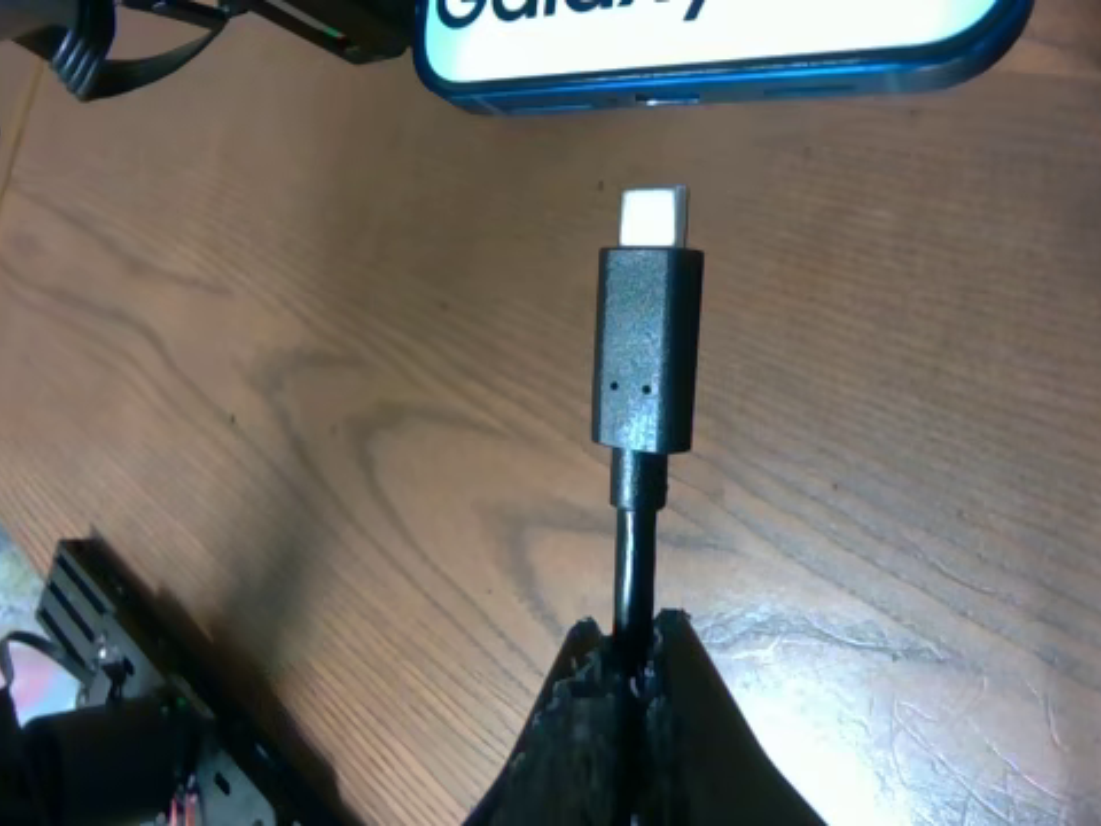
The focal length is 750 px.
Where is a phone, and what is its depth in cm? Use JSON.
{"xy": [517, 56], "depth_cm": 9.3}
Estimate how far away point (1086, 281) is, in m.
0.22
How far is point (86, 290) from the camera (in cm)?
57.8
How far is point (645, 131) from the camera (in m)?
0.31
